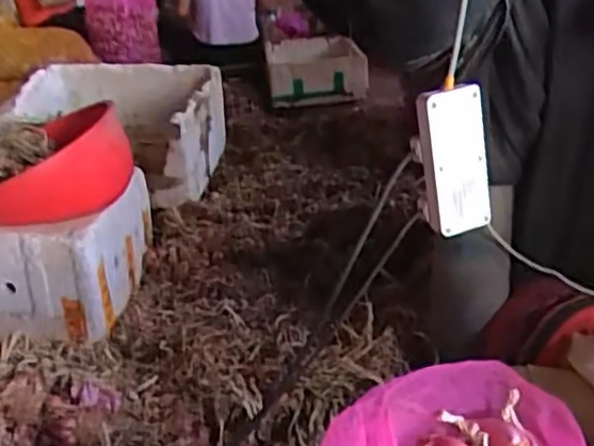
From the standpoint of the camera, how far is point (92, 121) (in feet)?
5.049

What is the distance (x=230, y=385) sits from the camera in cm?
123.4

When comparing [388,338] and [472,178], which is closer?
[472,178]

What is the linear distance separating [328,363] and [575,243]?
0.536 m

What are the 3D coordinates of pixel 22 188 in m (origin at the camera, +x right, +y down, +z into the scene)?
(-0.605, -0.076, 1.514)

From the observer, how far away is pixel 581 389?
1109 millimetres

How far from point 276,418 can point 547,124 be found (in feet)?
2.203

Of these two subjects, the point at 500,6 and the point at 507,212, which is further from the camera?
the point at 507,212

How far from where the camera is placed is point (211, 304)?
169.5 cm

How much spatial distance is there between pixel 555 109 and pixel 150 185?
4.166 ft

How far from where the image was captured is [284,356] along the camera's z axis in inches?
52.91

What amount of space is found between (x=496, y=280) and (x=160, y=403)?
2.147 feet

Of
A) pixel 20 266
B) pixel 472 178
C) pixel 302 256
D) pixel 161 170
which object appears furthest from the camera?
pixel 161 170

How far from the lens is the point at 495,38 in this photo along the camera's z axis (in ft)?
3.450

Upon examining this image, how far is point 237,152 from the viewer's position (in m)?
2.514

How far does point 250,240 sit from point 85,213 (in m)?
0.553

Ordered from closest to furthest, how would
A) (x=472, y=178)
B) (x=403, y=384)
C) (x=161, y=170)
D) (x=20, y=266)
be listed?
(x=403, y=384), (x=472, y=178), (x=20, y=266), (x=161, y=170)

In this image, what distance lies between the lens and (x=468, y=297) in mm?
1358

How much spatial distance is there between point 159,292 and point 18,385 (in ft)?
2.433

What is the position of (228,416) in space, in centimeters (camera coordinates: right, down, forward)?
(-11.7, 33.2, 118.8)

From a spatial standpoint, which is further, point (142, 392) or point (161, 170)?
point (161, 170)

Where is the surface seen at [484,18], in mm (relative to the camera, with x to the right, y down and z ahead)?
(269, -293, 1004)

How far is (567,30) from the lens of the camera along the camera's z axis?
104.8cm
